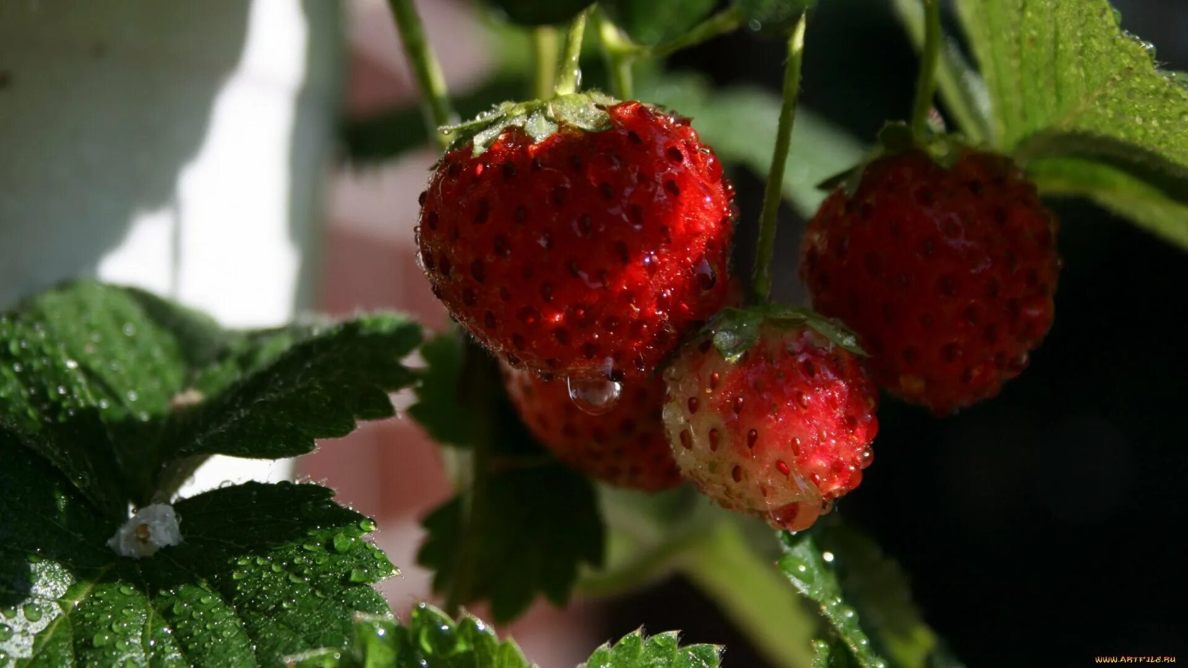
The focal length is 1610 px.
farther one between the strawberry leaf at (520, 537) and the small strawberry at (579, 234): strawberry leaf
spatial distance the small strawberry at (579, 234) to the green calyx at (534, 119) (inches): 0.4
the small strawberry at (579, 234)_width (inches): 0.9
depth at the dark green leaf at (303, 389) (inches): 5.1
